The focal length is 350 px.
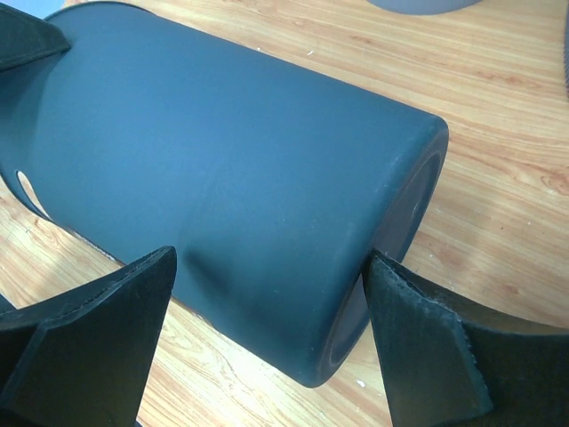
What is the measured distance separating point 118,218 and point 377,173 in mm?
125

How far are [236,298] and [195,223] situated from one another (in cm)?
3.7

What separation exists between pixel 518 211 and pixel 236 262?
0.259 m

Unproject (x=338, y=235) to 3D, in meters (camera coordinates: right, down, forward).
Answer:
(0.021, 0.009, 0.127)

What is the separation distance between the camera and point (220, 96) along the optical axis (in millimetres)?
156

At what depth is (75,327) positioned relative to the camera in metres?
0.078

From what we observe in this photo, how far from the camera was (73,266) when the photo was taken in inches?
14.98

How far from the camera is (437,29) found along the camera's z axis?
1.158 ft

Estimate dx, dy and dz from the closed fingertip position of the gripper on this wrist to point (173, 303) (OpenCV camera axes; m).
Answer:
(-0.100, 0.071, 0.189)

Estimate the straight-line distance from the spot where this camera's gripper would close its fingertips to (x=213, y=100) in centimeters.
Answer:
7.4

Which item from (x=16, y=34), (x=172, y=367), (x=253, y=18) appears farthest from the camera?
(x=253, y=18)

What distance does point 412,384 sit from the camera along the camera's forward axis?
0.306 feet

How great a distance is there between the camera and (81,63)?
188mm

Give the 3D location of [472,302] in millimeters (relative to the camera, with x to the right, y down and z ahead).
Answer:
(48, 23, 87)

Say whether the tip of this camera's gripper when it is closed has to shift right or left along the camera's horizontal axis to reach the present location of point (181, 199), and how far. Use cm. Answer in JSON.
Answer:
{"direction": "left", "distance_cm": 3.8}

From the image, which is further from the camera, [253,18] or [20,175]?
[253,18]

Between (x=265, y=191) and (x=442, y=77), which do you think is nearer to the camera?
(x=265, y=191)

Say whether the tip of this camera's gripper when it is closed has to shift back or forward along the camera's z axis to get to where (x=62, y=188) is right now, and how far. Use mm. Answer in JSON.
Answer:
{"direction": "forward", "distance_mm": 38}

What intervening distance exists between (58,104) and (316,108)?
0.466 ft

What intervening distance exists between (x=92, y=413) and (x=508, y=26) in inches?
17.07

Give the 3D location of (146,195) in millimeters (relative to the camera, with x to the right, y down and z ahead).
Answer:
(-63, -7, 160)

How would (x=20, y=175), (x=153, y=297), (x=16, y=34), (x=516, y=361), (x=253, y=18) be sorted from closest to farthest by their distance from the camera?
(x=516, y=361) → (x=153, y=297) → (x=16, y=34) → (x=20, y=175) → (x=253, y=18)

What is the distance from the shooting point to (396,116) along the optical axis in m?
0.142

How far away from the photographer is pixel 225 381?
30.3cm

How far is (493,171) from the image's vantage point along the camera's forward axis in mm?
299

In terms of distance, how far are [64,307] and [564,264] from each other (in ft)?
1.076
